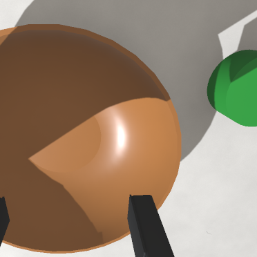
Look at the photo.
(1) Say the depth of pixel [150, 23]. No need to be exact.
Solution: 0.20 m
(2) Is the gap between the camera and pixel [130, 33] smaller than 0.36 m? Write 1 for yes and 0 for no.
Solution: 1
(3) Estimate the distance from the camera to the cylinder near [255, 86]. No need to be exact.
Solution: 0.20 m
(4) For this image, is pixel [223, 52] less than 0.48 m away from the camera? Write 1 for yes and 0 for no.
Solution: 1
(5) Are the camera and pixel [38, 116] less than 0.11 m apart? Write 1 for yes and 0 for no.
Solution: 0
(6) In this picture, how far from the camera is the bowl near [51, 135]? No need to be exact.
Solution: 0.21 m
